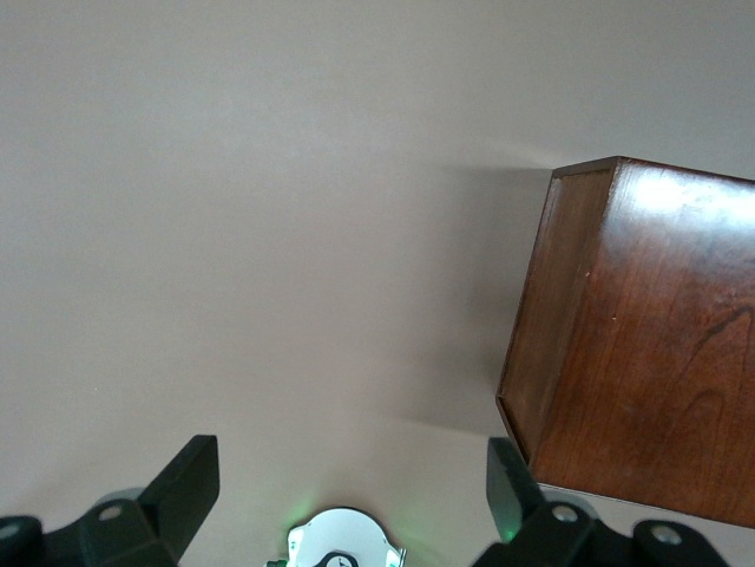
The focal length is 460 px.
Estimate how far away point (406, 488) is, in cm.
74.0
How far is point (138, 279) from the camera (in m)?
0.706
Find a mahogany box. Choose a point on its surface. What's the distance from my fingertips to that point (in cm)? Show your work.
Where the fingertips would meet: pixel (352, 461), depth ≈ 16.4 cm
Mahogany box: pixel (643, 341), depth ≈ 45.2 cm
Ahead = object depth − fingertip depth = 45.2 − 16.4 = 28.8 cm
Right of the fingertips ≈ 27.2 cm
Down from the fingertips ≈ -0.9 cm
Straight-line distance = √(ahead² + right² + down²) = √(28.8² + 27.2² + (-0.9)²) = 39.6 cm
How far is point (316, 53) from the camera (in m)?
0.624
